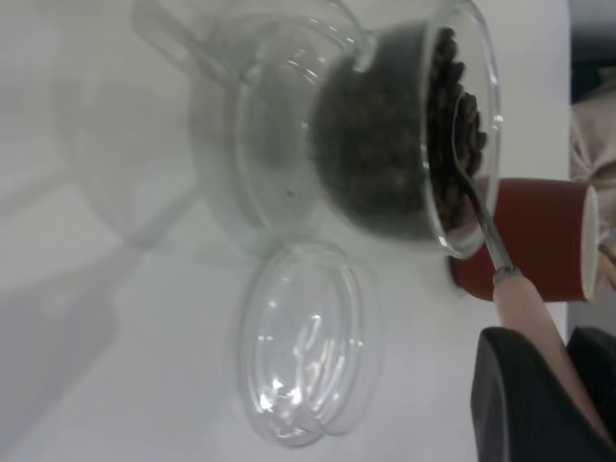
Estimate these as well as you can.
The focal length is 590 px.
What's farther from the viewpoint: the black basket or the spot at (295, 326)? No black basket in this image.
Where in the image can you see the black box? Not in frame.
